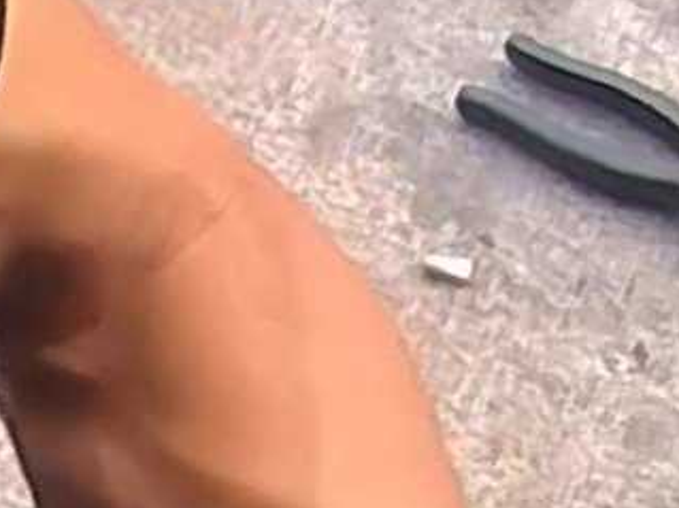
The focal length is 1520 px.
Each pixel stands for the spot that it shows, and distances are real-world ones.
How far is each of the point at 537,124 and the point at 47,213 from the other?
39.1 cm

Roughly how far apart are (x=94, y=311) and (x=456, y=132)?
0.373 meters

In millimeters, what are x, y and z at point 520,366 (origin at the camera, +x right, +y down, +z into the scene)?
(70, 44, 589)

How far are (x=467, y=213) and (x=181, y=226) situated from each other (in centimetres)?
33.8

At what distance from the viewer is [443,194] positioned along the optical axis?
646mm

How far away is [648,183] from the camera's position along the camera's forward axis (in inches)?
24.27

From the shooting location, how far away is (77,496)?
0.325 metres

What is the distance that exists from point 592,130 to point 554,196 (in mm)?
35

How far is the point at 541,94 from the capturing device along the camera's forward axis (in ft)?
2.171

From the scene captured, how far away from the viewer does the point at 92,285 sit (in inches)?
12.11

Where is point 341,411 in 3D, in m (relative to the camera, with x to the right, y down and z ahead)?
(0.001, 0.032, 0.315)

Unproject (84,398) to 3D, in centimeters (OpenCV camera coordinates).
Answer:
(-5.1, 2.9, 31.8)

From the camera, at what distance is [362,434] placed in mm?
314

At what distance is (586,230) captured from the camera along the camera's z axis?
2.036 feet

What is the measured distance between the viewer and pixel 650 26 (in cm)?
68.8

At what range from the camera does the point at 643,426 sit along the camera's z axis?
56.2 cm
